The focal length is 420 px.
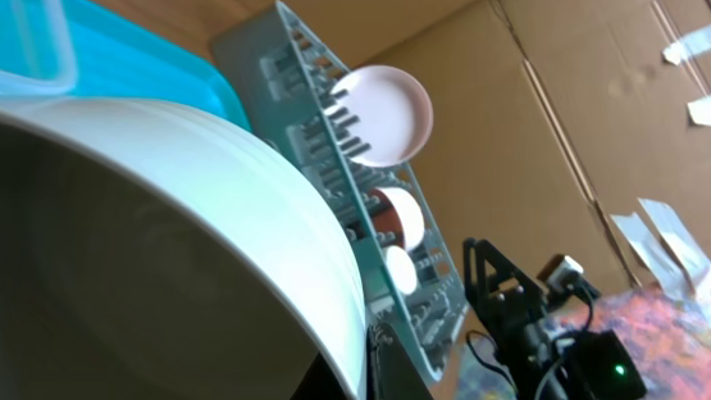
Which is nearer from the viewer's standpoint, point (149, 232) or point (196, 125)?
point (196, 125)

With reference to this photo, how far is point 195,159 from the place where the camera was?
0.241ft

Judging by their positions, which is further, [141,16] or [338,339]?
[141,16]

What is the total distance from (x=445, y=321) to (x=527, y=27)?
765 mm

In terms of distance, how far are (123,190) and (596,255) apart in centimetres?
103.8

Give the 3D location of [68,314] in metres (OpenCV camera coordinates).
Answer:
(-0.084, 0.033, 0.123)

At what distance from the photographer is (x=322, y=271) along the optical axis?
0.08 meters

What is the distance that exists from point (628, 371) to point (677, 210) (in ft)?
2.09

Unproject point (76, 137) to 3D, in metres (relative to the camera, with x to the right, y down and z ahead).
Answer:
(-0.041, -0.009, 0.062)

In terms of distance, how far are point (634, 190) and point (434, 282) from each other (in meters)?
0.51

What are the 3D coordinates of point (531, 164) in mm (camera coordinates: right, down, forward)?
(424, -85, 994)

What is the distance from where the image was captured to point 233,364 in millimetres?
130

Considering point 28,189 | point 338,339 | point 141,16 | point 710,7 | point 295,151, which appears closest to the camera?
point 338,339

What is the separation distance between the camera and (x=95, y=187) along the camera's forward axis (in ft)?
0.36

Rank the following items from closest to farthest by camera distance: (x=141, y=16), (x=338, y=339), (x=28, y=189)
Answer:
(x=338, y=339) → (x=28, y=189) → (x=141, y=16)

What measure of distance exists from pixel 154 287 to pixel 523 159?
1.00 meters

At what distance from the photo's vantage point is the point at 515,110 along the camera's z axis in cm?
101.4

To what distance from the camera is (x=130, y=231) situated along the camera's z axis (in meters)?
0.12

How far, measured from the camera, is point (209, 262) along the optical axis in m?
0.12

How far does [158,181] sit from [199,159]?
13 millimetres

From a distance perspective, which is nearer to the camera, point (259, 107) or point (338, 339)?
point (338, 339)

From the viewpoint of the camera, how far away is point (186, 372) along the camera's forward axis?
131mm

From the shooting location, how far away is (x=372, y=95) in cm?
74.2
